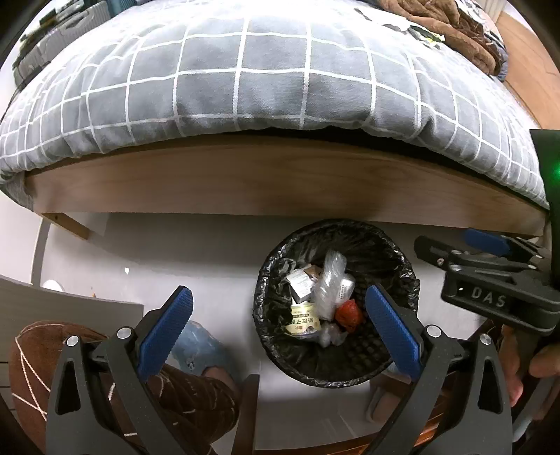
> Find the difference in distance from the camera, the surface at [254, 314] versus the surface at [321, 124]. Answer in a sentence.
The range offset of the surface at [254, 314] beyond the surface at [321, 124] is 153 mm.
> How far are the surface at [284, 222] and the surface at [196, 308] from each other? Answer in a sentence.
The real-world distance between the surface at [284, 222] and the surface at [196, 308] is approximately 349 mm.
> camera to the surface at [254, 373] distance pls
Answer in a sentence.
From the viewpoint of this photo, the surface at [254, 373] is 481 mm away.
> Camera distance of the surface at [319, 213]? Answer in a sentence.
The distance between the lens and the surface at [319, 213] is 342 mm.
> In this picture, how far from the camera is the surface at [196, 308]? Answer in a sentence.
The surface at [196, 308] has a depth from the camera of 528 mm.
